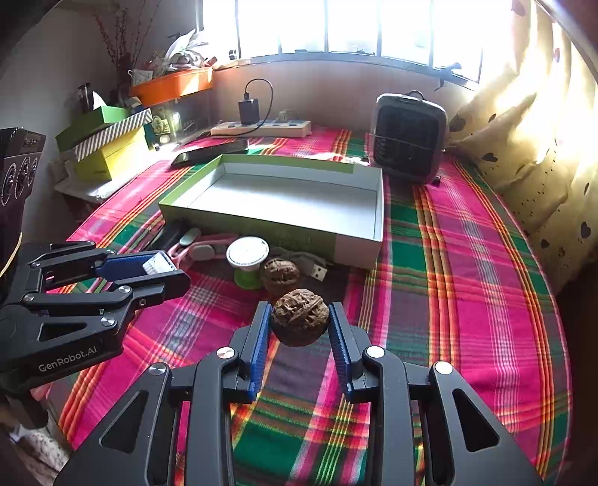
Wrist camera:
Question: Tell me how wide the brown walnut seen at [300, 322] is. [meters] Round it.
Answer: 0.03 m.

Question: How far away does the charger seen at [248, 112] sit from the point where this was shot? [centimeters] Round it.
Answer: 49 cm.

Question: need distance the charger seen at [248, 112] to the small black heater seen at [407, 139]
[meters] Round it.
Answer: 0.39 m.

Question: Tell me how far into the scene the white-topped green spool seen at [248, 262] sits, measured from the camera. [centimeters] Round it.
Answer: 17 cm.

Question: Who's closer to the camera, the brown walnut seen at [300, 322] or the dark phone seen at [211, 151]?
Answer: The brown walnut.

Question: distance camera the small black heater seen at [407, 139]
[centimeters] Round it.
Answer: 28 cm.

